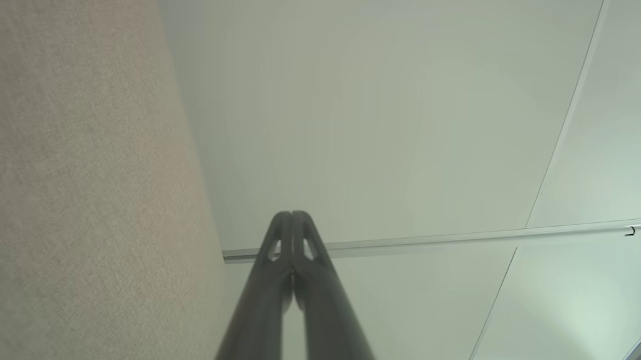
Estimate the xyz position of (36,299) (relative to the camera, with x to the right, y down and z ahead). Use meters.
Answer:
(-0.157, 0.067, 0.155)

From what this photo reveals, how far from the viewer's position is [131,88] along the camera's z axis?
260mm

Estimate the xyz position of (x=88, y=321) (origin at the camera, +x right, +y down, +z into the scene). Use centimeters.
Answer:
(-15.5, 9.5, 19.2)

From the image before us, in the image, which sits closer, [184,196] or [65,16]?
[65,16]

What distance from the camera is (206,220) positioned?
1.591 ft

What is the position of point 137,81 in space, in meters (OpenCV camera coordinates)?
(-0.170, -0.091, 0.271)

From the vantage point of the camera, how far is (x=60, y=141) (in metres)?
0.174

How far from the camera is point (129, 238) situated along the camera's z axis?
24.1 cm

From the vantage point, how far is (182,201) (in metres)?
0.362

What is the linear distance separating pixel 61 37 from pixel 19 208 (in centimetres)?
11.1

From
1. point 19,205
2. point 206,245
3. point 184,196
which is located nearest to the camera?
point 19,205

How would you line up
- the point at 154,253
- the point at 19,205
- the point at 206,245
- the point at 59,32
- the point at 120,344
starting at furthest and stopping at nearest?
the point at 206,245, the point at 154,253, the point at 120,344, the point at 59,32, the point at 19,205

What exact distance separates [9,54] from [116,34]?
0.382 feet

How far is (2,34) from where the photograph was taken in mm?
137

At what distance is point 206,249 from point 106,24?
1.072 feet

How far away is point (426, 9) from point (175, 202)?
1.582 feet

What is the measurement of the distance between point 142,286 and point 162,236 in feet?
0.177

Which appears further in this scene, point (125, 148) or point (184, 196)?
point (184, 196)

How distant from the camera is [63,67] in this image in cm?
17.7

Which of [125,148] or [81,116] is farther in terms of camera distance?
[125,148]

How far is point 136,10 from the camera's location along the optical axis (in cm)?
28.3

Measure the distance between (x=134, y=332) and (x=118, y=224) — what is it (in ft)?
0.306

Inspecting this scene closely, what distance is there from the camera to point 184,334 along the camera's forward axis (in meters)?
0.334
